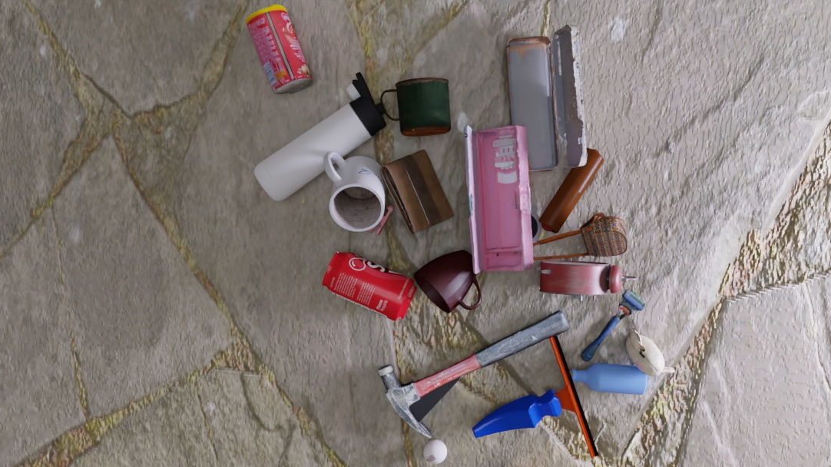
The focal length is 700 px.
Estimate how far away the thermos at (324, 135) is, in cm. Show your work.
Edges: (268, 195), (373, 98)
Actual span across the line of sight: about 23.0 cm
Span in pixels = sqrt((373 - 268)^2 + (195 - 98)^2) = 143 px
Distance = focal length * actual span / span in pixels = 700 * 23.0 / 143 = 112.6 cm
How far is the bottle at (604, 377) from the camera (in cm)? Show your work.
Edges: (571, 375), (647, 381)
Actual span across the line of sight: about 12.6 cm
Span in pixels = sqrt((647 - 571)^2 + (381 - 375)^2) = 76 px
Distance = focal length * actual span / span in pixels = 700 * 12.6 / 76 = 116.1 cm
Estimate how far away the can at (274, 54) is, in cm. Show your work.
Edges: (262, 8), (294, 92)
Actual span across the line of sight: about 14.2 cm
Span in pixels = sqrt((294 - 262)^2 + (92 - 8)^2) = 90 px
Distance = focal length * actual span / span in pixels = 700 * 14.2 / 90 = 110.4 cm
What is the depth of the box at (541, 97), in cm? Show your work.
Edges: (539, 36), (550, 170)
Actual span across the line of sight: about 21.2 cm
Span in pixels = sqrt((550 - 539)^2 + (170 - 36)^2) = 134 px
Distance = focal length * actual span / span in pixels = 700 * 21.2 / 134 = 110.7 cm
